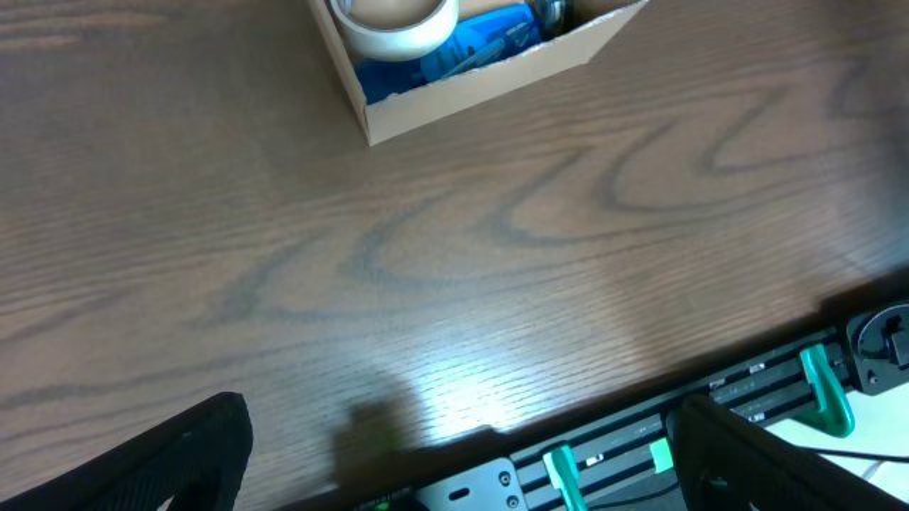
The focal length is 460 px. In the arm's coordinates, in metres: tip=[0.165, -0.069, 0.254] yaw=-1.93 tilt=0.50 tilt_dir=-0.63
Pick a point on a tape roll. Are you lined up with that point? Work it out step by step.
Tape roll: pixel (405, 43)
Going straight down, the gripper lands at: (406, 310)
Offset right in the picture ≈ -0.005 m
Offset up in the picture ≈ 0.186 m
Picture right, in the arm's axes = (cos(yaw), sin(yaw)) = (cos(-1.93), sin(-1.93)) = (-0.352, -0.936)
Picture up, in the arm's axes = (-sin(yaw), cos(yaw)) = (0.936, -0.352)
Move = offset right × picture right + offset up × picture up = -0.005 × (-0.352, -0.936) + 0.186 × (0.936, -0.352) = (0.176, -0.061) m
New position = tip + move = (0.165, -0.069) + (0.176, -0.061) = (0.341, -0.130) m
Distance to move = √(0.176² + (-0.061)²) = 0.186 m
Lined up (within 0.02 m)? 0.186 ≥ 0.02, so no
